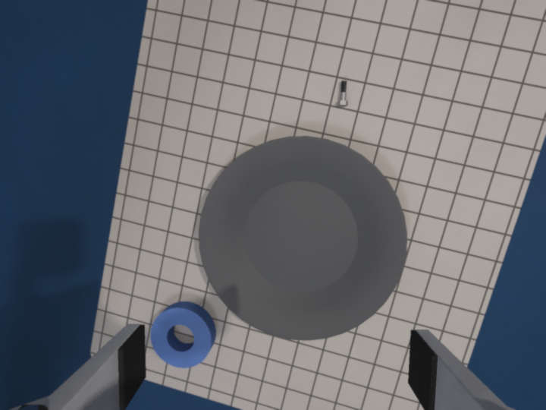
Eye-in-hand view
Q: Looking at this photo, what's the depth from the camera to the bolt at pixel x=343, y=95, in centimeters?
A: 35.5 centimeters.
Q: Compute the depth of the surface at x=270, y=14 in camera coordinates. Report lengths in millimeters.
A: 362 millimeters.
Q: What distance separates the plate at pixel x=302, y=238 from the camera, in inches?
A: 15.0 inches.
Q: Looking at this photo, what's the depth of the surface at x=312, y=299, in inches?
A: 15.2 inches.
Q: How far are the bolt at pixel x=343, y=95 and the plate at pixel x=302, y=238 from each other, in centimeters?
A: 15.2 centimeters.
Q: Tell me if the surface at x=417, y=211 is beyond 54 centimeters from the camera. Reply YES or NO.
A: NO.
